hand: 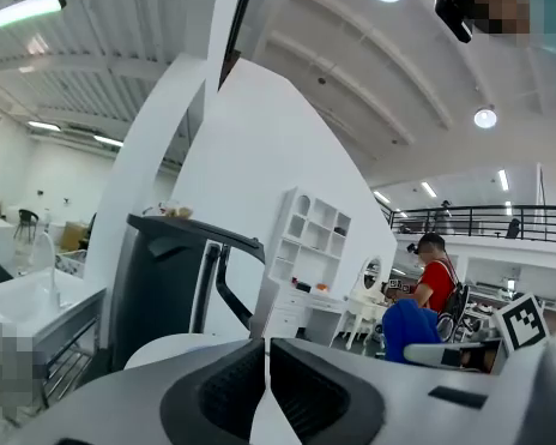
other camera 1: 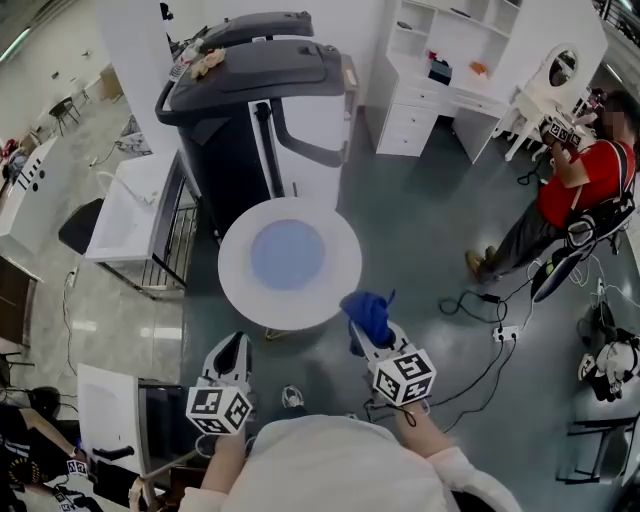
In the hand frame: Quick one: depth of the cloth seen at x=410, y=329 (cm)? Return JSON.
{"value_cm": 19}
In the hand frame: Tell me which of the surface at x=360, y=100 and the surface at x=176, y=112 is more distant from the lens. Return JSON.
{"value": "surface at x=360, y=100"}
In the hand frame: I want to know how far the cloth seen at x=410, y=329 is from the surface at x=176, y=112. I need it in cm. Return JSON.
{"value_cm": 170}
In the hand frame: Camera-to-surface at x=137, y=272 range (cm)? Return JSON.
{"value_cm": 60}
